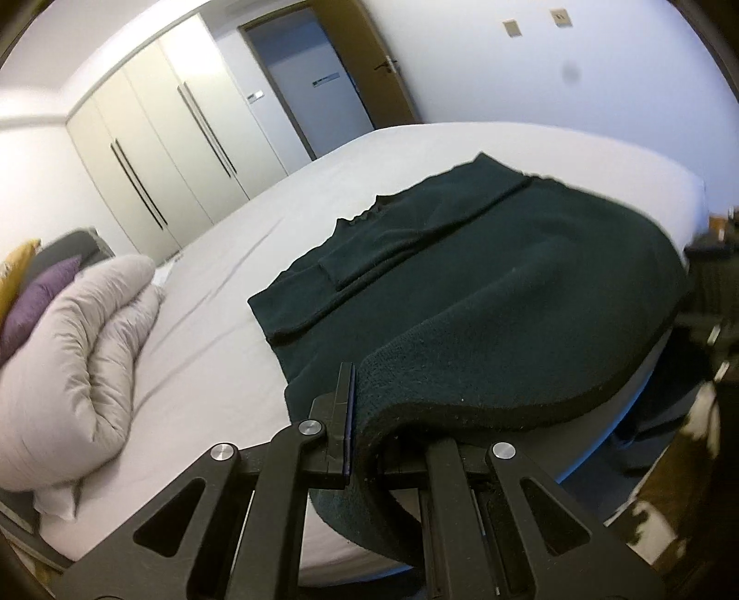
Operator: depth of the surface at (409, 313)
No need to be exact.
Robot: 36 centimetres
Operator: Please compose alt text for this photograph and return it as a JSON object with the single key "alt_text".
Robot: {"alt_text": "A dark green garment spread on a bed with pale sheets, with a black gripper grasping its near edge."}
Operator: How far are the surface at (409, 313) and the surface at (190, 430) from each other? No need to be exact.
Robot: 41 centimetres
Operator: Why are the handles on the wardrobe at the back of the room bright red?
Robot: The wardrobe handles are not red; they are dark in colour.
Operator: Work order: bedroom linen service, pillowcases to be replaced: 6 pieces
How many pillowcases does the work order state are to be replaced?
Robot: 6 pieces
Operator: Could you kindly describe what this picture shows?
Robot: The picture shows a bedroom in which a black gripper holds the edge of a dark garment laid on a bed, with bedding to the left and a wardrobe and an open doorway in the background.
